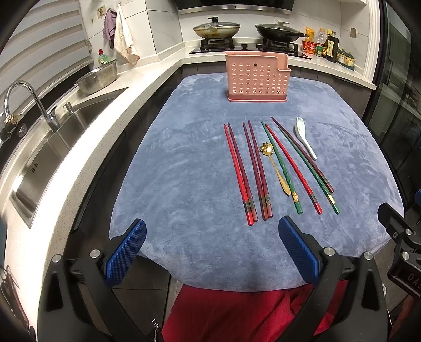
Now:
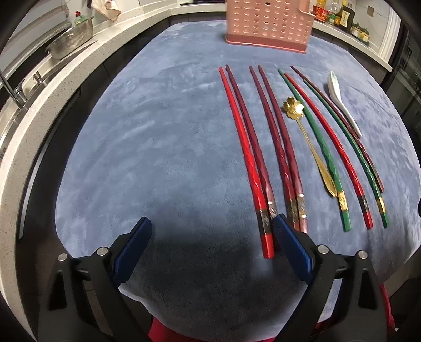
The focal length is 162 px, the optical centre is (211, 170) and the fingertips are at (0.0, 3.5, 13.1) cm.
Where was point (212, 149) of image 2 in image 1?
[221, 175]
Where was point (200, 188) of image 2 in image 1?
[215, 193]
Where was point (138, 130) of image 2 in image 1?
[178, 164]
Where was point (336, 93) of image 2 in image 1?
[300, 133]
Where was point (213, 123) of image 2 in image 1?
[221, 161]
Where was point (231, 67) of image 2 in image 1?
[231, 124]
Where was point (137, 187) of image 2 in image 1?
[180, 194]
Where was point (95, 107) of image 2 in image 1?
[140, 147]
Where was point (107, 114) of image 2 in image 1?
[153, 153]
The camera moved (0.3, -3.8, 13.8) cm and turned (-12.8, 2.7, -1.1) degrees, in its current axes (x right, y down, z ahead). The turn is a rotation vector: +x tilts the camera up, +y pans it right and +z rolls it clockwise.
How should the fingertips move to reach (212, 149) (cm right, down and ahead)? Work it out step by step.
Match in image 1: (221, 175)
Lens distortion: too large to triangulate
Depth ≈ 14.9 cm
Right of the camera = (x − centre x) × depth / focal length = (212 − 211) × 14.9 / 162 = 0.1 cm
Down from the camera = (y − centre y) × depth / focal length = (149 − 170) × 14.9 / 162 = -1.9 cm
From the fingertips = (right, down, depth) − fingertips = (0.1, -1.9, 14.9) − (0.0, 3.5, 13.1) = (0.1, -5.4, 1.8) cm
Would the fingertips close on that exact spot? no
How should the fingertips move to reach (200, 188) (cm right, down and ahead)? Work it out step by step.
Match in image 1: (215, 193)
Lens distortion: small
With the camera's turn undone = (215, 193) rotated by (12.8, -2.7, 1.1) degrees = (207, 157)
Disparity in y = 157 − 188 = -31 px
Pixels from centre = 157 − 170 = -13 px
Depth = (focal length × move down − pixels from centre × move ahead) / disparity = (162 × (-3.8) − (-13) × 13.8) / (-31) = (-615.6 − (-179.4)) / (-31) = -436.2 / (-31) = 14.1 cm
Right of the camera = (x − centre x) × depth / focal length = (200 − 211) × 14.1 / 162 = -1.0 cm
Down from the camera = (y − centre y) × depth / focal length = (188 − 170) × 14.1 / 162 = 1.6 cm
From the fingertips = (right, down, depth) − fingertips = (-1.0, 1.6, 14.1) − (0.0, 3.5, 13.1) = (-1.0, -1.9, 1.0) cm
Would the fingertips close on that exact spot? no
